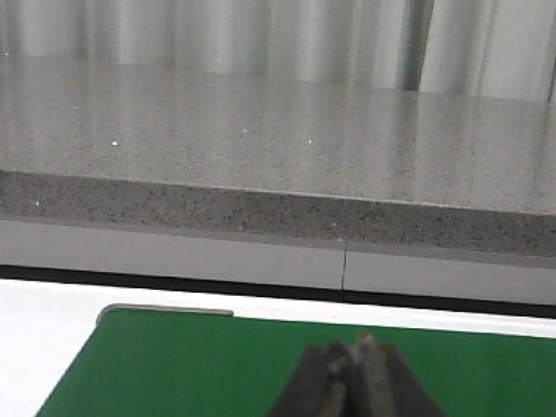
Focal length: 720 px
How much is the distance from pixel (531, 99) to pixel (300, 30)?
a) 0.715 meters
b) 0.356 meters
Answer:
b
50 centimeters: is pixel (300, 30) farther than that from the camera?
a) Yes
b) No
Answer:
a
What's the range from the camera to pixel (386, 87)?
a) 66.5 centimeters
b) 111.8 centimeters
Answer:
b
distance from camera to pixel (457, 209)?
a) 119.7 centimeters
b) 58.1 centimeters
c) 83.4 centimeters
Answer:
b
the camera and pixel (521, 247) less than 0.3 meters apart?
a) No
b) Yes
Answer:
a
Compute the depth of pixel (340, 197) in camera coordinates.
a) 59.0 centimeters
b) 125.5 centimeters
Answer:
a
